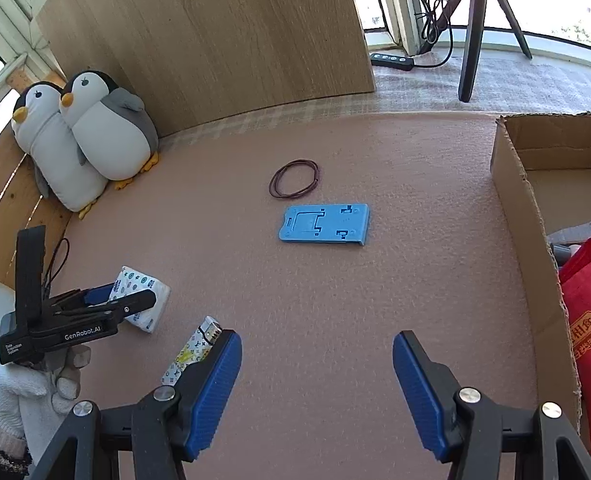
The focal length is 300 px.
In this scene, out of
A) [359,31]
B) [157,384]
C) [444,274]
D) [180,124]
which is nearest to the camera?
[444,274]

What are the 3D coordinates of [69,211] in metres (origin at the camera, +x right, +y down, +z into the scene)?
(-0.511, -0.073, 0.529)

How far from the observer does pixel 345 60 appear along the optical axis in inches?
12.31

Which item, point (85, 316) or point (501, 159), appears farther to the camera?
point (85, 316)

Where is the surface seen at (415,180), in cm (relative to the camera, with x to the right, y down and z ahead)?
(10.7, -5.5, 24.9)

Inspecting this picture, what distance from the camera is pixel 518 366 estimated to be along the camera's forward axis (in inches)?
5.74

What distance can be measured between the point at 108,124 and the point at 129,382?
36.6cm

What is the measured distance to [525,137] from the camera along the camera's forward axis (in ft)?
0.588

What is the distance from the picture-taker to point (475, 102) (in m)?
0.274

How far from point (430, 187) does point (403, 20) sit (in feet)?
0.894

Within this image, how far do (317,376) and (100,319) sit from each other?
18.7cm

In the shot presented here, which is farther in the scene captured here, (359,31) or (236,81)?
(236,81)

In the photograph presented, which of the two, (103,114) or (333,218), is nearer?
(333,218)

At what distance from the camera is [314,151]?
12.36 inches

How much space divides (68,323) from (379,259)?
265 mm

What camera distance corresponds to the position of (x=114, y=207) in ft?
1.444

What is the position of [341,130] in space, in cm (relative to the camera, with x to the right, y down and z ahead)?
(4.9, -12.3, 31.6)

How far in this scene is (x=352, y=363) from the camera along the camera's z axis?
195mm

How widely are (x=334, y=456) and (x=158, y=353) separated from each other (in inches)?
7.67

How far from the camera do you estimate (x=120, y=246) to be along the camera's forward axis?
37.6 centimetres

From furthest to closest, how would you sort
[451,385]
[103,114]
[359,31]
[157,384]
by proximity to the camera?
[103,114] > [359,31] > [157,384] > [451,385]

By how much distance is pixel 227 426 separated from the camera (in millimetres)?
203

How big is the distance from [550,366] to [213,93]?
1.613ft
